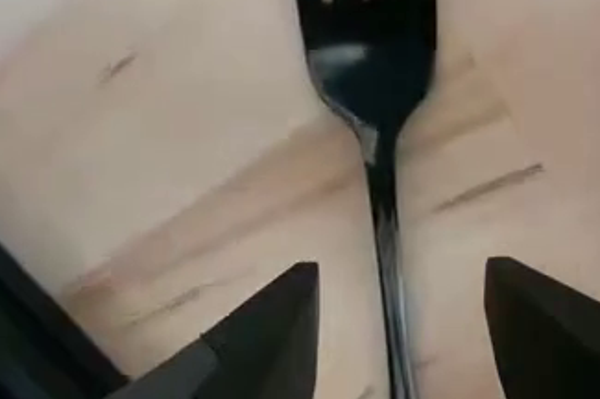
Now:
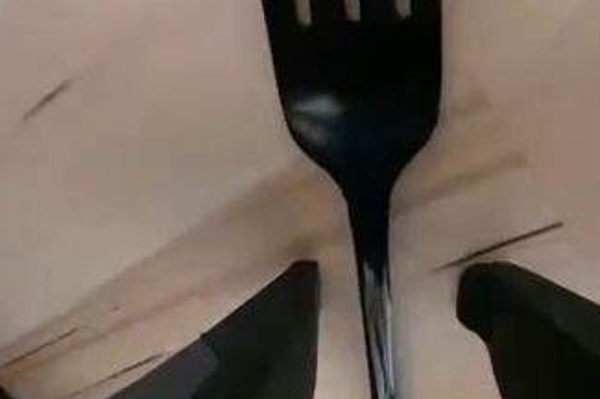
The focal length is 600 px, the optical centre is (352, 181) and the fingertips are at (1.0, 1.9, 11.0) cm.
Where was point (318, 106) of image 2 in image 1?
[340, 67]
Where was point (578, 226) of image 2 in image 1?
[555, 166]
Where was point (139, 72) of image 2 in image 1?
[191, 46]
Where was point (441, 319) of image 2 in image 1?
[446, 248]
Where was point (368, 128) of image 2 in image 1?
[375, 89]
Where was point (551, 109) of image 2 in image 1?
[526, 68]
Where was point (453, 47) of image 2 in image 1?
[445, 16]
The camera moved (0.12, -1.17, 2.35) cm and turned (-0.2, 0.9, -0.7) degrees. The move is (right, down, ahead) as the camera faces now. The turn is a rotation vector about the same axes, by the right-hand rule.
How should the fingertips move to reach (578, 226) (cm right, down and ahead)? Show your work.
Same point in image 1: (555, 166)
Lens distortion: small
Without the rotation = (555, 166) rotated by (0.2, -0.9, 0.7) degrees = (545, 166)
Parallax in y = 166 − 226 = -60 px
Pixels from centre = 166 − 181 = -15 px
Depth = (focal length × move down − pixels from centre × move ahead) ÷ parallax = (600 × (-1.17) − (-15) × 2.35) ÷ (-60) = (-702 − (-35.25)) ÷ (-60) = -666.75 ÷ (-60) = 11.1 cm
Right of the camera = (x − centre x) × depth ÷ focal length = (578 − 352) × 11.1 ÷ 600 = 4.2 cm
Down from the camera = (y − centre y) × depth ÷ focal length = (226 − 181) × 11.1 ÷ 600 = 0.8 cm
From the fingertips = (right, down, depth) − fingertips = (4.2, 0.8, 11.1) − (1.0, 1.9, 11.0) = (3.2, -1.1, 0.1) cm
Between the fingers? maybe
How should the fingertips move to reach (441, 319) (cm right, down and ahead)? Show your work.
Same point in image 1: (446, 248)
Lens distortion: small
Without the rotation = (446, 248) rotated by (0.2, -0.9, 0.7) degrees = (436, 247)
Parallax in y = 247 − 319 = -72 px
Pixels from centre = 247 − 181 = 66 px
Depth = (focal length × move down − pixels from centre × move ahead) ÷ parallax = (600 × (-1.17) − 66 × 2.35) ÷ (-72) = (-702 − 155.1) ÷ (-72) = -857.1 ÷ (-72) = 11.9 cm
Right of the camera = (x − centre x) × depth ÷ focal length = (441 − 352) × 11.9 ÷ 600 = 1.8 cm
Down from the camera = (y − centre y) × depth ÷ focal length = (319 − 181) × 11.9 ÷ 600 = 2.7 cm
From the fingertips = (right, down, depth) − fingertips = (1.8, 2.7, 11.9) − (1.0, 1.9, 11.0) = (0.8, 0.8, 0.9) cm
Between the fingers? maybe
